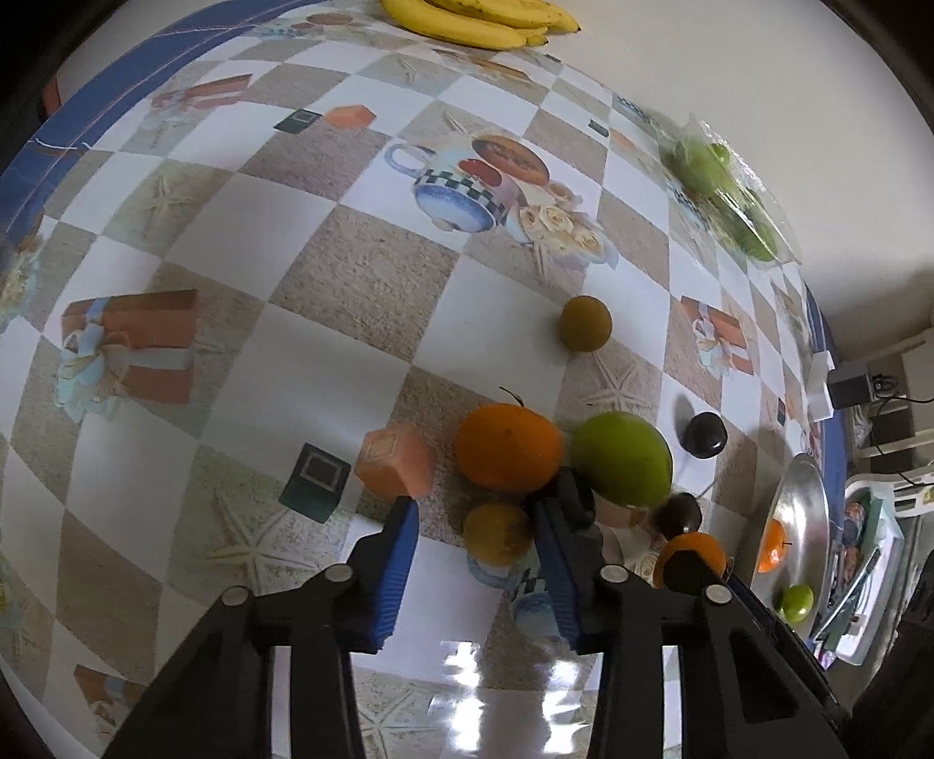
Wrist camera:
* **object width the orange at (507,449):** 1.5 in
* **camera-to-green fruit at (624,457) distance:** 4.8 in
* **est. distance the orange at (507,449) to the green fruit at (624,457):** 1.7 in
